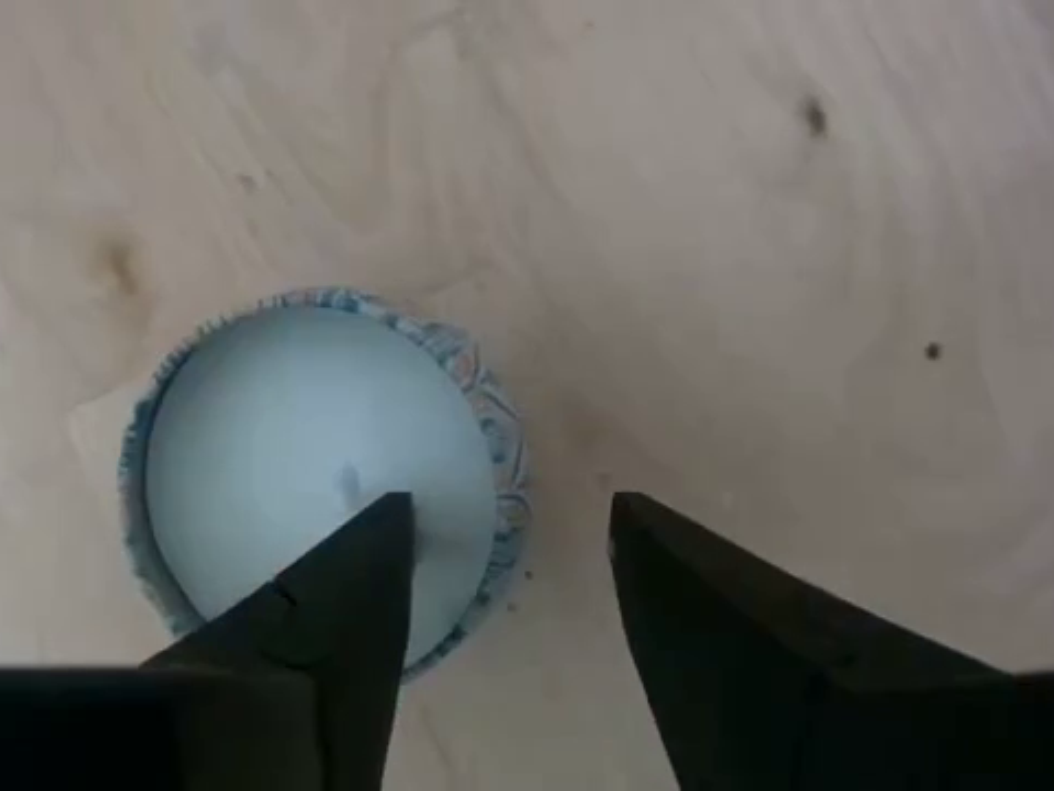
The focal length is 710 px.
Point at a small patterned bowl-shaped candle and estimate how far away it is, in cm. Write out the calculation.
Location: (317, 471)
Opposite edges: (127, 429), (526, 528)
Span in the image = sqrt((526 - 127)^2 + (528 - 429)^2) = 411 px
Actual span: about 6.0 cm
Distance from the camera = focal length * actual span / span in the image = 710 * 6.0 / 411 = 10.4 cm
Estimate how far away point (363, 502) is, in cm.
10.2
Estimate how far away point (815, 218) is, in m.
0.12
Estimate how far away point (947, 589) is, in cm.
11.8
